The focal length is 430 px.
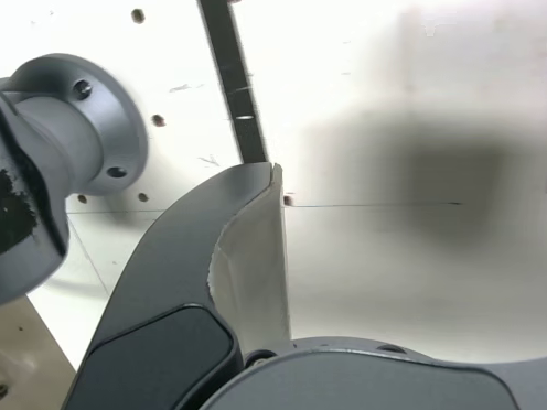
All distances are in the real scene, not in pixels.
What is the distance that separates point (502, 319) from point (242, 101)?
243mm

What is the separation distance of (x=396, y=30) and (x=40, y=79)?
0.22 metres

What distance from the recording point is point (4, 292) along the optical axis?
9.21 inches

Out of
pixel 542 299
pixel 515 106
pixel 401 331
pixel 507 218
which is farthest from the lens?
pixel 401 331

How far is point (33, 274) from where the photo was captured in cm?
24.1

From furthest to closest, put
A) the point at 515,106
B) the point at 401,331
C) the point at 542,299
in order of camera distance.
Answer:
the point at 401,331
the point at 542,299
the point at 515,106

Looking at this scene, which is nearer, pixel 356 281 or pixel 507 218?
pixel 507 218

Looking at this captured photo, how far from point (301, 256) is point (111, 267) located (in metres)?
0.18

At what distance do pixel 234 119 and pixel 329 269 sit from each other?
13.3 centimetres

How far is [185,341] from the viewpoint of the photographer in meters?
0.07

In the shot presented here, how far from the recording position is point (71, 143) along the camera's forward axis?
0.876ft

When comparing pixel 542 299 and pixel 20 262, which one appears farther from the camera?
pixel 542 299

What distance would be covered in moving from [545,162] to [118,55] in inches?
10.54

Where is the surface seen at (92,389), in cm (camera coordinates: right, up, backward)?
(-2.7, -2.8, -6.4)

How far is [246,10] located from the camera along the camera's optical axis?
24.2cm

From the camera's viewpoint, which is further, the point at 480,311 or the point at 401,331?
the point at 401,331

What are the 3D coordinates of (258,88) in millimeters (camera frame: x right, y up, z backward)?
(-9, 71, -265)

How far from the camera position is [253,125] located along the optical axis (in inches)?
10.98

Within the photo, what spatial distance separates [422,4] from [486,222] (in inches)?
5.50

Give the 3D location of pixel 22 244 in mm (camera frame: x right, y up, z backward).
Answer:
(-137, -21, -234)

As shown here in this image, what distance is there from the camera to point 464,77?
23.1 cm

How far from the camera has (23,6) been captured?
0.901 feet

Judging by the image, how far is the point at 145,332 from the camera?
0.234ft
